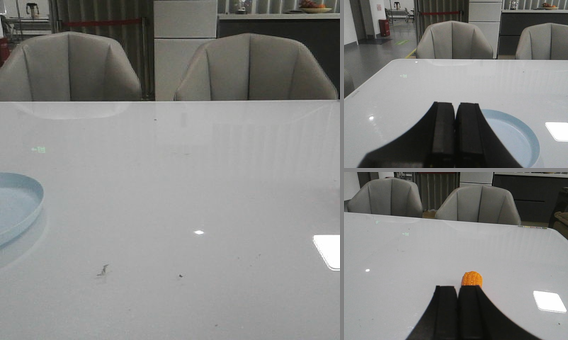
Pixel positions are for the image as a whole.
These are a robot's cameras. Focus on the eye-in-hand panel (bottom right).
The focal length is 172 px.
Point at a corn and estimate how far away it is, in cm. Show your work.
Location: (472, 278)
Edges: (462, 277), (482, 280)
Size in pixels = √((482 − 462)² + (280 − 277)²) = 20 px
Actual size ≈ 4.4 cm
Depth = focal length × actual size / size in pixels = 172 × 4.4 / 20 = 37.8 cm
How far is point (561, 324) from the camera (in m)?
0.325
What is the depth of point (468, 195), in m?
1.035
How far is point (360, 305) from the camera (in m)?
0.349
